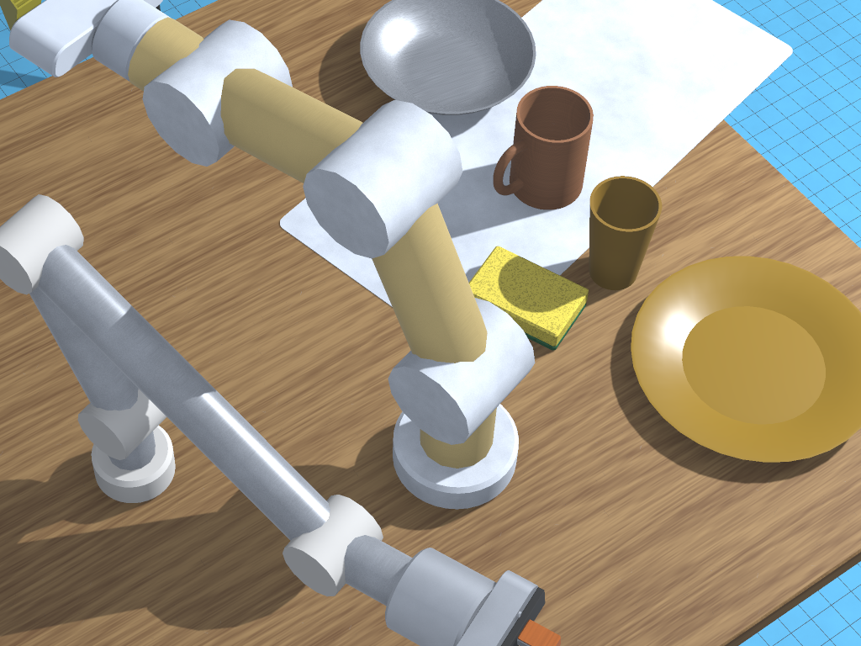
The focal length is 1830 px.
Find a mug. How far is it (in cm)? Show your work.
Location: (546, 161)
Opposite edges: (528, 205), (570, 89)
Size in the image = √((570 - 528)² + (205 - 89)²) = 123 px
True size ≈ 12.4 cm
Depth = focal length · true size / size in the image = 1830 · 12.4 / 123 = 184.5 cm
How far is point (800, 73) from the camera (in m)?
3.122
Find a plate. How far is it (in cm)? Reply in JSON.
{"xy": [752, 358], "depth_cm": 174.3}
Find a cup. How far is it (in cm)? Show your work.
Location: (618, 245)
Opposite edges: (625, 176), (625, 288)
Size in the image = 288 - 176 = 112 px
True size ≈ 11.3 cm
Depth = focal length · true size / size in the image = 1830 · 11.3 / 112 = 184.6 cm
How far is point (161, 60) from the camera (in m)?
1.530
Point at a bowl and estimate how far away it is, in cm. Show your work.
Location: (448, 53)
Opposite edges: (361, 57), (535, 57)
Size in the image = 535 - 361 = 174 px
True size ≈ 18.2 cm
Depth = focal length · true size / size in the image = 1830 · 18.2 / 174 = 191.4 cm
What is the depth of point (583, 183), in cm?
186.0
